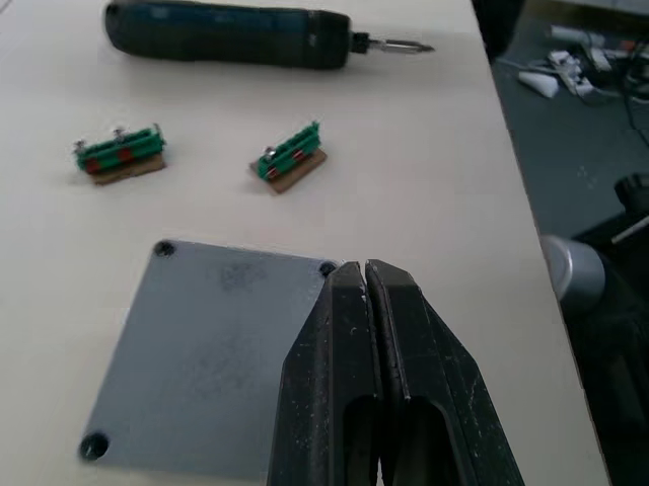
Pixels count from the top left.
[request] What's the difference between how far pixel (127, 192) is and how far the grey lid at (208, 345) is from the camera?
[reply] 0.094 m
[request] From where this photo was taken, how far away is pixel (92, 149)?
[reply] 0.210 m
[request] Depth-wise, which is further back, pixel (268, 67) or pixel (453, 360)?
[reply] pixel (268, 67)
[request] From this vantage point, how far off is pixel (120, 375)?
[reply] 0.115 m
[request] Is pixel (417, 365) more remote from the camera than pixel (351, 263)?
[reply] no
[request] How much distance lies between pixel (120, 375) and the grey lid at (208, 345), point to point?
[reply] 0.026 m
